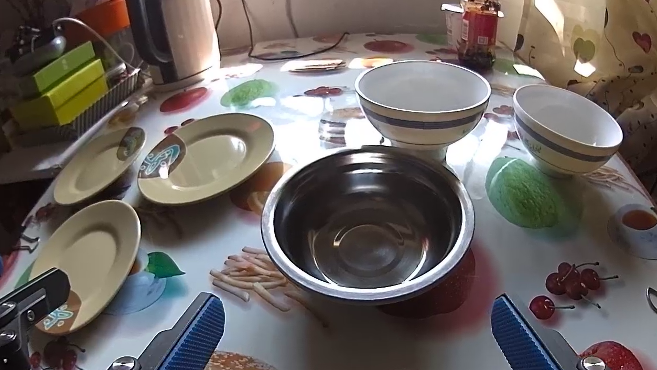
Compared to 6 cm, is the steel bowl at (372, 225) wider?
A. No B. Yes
B
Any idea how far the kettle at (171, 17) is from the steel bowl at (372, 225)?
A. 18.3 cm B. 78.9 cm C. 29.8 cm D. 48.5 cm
D
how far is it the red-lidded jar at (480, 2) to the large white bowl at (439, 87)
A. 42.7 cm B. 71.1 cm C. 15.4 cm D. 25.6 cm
D
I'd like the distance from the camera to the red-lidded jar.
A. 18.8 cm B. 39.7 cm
B
